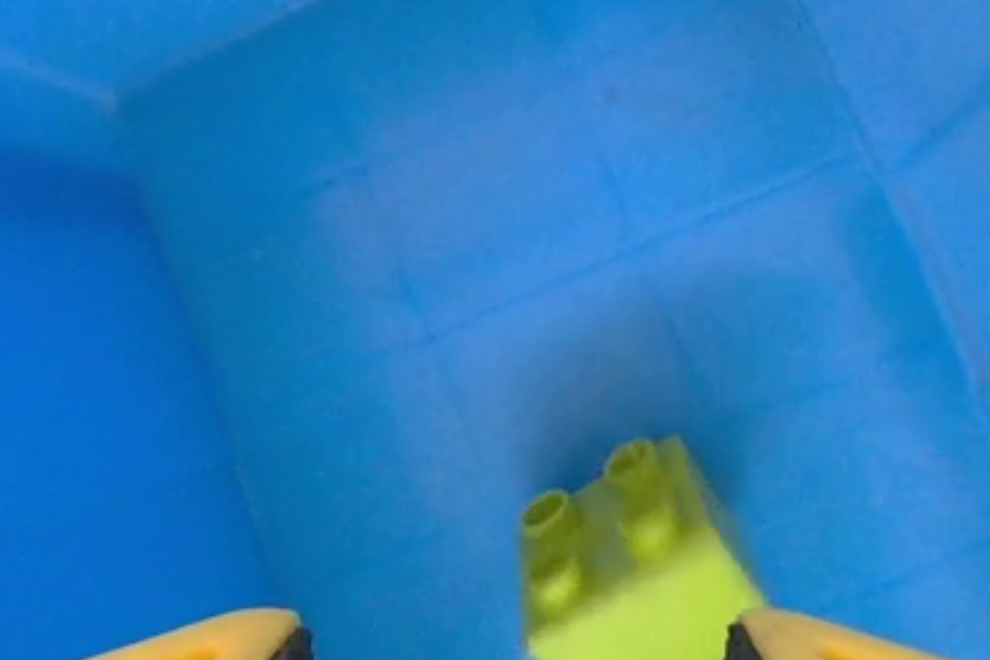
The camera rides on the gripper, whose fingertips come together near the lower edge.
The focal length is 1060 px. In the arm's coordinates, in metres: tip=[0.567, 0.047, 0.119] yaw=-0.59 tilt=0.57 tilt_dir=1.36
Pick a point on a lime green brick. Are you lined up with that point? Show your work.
Lime green brick: at (631, 577)
Going straight down, the gripper lands at: (614, 536)
Offset right in the image ≈ 0.003 m
Offset up in the image ≈ -0.004 m
Image right, in the arm's axes = (cos(yaw), sin(yaw)) = (cos(-0.59), sin(-0.59)) = (0.831, -0.556)
Image up, in the arm's axes = (-sin(yaw), cos(yaw)) = (0.556, 0.831)
Move = offset right · image right + offset up · image up = 0.003 · (0.831, -0.556) + (-0.004) · (0.556, 0.831) = (0.000, -0.005) m
Target = tip + move = (0.567, 0.047) + (0.000, -0.005) = (0.567, 0.042) m
Length of the move = √(0.000² + (-0.005)²) = 0.005 m
Lined up (within 0.02 m)? 0.005 < 0.02, so yes
